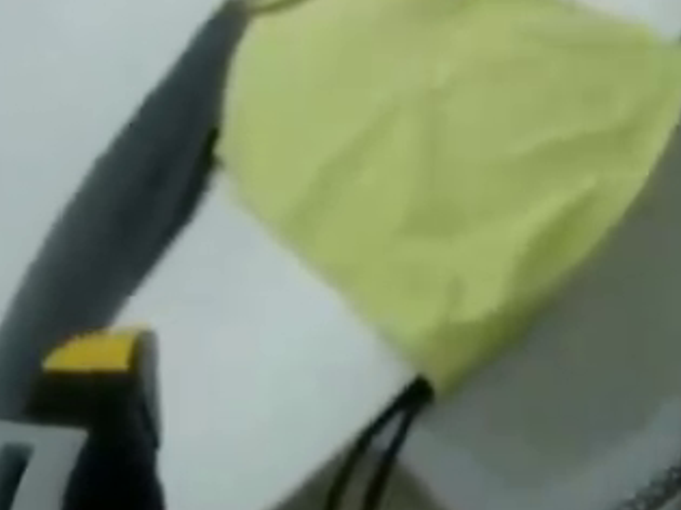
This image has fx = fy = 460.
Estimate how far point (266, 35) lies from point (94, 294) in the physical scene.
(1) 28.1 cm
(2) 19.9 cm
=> (1)
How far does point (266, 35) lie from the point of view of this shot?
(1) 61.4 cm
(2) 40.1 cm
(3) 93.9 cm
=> (2)
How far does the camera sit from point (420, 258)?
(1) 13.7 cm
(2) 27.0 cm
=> (2)
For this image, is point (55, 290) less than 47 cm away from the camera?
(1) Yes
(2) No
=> (1)
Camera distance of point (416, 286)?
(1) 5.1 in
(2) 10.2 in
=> (2)
